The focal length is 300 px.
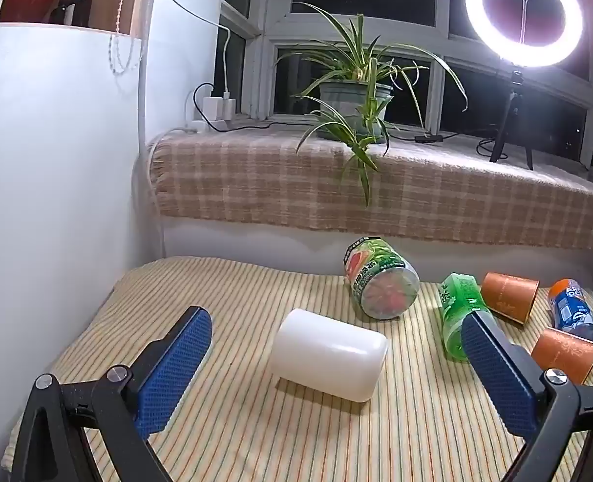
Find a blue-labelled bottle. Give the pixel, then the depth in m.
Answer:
(573, 310), 0.274 m

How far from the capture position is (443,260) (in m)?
0.484

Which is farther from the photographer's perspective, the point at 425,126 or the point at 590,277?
the point at 425,126

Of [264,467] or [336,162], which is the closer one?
[264,467]

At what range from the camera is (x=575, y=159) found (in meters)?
0.989

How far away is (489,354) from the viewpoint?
7.5 centimetres

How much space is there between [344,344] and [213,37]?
2.528ft

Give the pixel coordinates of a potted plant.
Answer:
(358,98)

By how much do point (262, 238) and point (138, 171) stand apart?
0.267 m

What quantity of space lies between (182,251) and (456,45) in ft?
3.991

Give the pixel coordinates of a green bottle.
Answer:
[460, 315]

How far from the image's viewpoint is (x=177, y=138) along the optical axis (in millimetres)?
502

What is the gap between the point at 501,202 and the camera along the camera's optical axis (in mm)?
420

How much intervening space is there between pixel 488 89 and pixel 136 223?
1.348m

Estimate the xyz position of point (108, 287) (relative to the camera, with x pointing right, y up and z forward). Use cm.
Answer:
(-32.7, -8.3, 44.2)

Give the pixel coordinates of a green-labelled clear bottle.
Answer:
[380,281]

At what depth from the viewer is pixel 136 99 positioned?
44.3 cm

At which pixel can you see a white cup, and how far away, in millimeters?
(328,355), 248 millimeters

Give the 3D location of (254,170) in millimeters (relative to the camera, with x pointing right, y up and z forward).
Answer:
(-68, 111, 470)

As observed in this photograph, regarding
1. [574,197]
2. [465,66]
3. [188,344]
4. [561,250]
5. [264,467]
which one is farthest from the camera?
[465,66]

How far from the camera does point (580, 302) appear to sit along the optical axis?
278mm

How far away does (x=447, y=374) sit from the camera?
0.940ft
